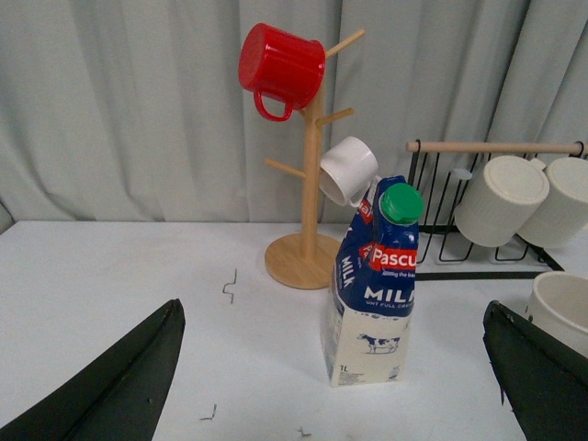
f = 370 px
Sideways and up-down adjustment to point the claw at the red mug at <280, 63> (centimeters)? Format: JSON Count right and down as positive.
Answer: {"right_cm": -2.1, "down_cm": -2.9}
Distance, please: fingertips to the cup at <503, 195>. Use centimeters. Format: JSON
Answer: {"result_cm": 39.4}
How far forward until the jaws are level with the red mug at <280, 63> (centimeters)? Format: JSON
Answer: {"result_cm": 30.8}
